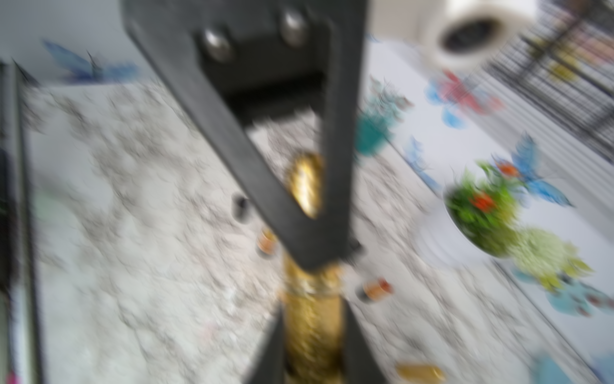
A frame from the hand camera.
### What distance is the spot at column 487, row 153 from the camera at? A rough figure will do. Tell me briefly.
Estimated at 48 centimetres.

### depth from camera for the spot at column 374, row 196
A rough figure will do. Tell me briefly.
That's 49 centimetres.

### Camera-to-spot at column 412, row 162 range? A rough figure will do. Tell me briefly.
About 62 centimetres from the camera.

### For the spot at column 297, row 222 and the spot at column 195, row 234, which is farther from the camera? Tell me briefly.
That would be the spot at column 195, row 234.

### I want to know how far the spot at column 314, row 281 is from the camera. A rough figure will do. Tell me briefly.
Close to 7 centimetres.

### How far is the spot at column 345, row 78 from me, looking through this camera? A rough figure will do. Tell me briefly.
Somewhere near 6 centimetres.

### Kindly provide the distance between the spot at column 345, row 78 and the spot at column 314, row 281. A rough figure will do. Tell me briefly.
Approximately 6 centimetres.

